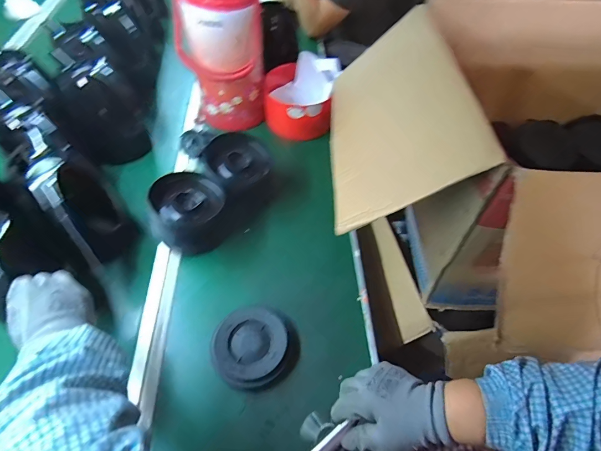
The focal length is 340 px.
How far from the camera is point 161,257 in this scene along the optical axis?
0.64m

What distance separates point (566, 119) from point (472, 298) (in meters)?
0.65

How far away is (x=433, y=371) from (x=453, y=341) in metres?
0.13

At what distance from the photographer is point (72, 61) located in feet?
2.29

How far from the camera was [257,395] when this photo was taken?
0.51 m

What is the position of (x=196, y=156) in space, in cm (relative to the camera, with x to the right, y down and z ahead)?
(-23.4, -15.7, 79.7)

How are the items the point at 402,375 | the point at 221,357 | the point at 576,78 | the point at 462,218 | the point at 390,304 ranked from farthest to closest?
1. the point at 576,78
2. the point at 390,304
3. the point at 221,357
4. the point at 462,218
5. the point at 402,375

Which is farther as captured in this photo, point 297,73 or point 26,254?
point 297,73

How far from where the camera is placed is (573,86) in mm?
776

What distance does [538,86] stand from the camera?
0.80 metres

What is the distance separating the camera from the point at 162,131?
2.864 feet

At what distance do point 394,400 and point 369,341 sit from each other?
0.19 metres

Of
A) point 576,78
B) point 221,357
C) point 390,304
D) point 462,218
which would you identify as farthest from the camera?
point 576,78

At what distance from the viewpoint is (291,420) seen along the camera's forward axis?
19.42 inches

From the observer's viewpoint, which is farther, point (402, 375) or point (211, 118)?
point (211, 118)

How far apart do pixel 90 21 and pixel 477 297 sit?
99.5 centimetres

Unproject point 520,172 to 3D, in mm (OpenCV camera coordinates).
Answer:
(236, -57, 347)

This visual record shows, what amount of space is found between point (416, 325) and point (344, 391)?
0.877 ft

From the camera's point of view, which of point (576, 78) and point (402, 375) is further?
point (576, 78)

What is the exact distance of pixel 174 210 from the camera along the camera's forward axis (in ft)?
1.96

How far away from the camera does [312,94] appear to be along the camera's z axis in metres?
0.85

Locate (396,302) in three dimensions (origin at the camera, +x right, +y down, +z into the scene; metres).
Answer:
(0.195, 0.154, 0.668)
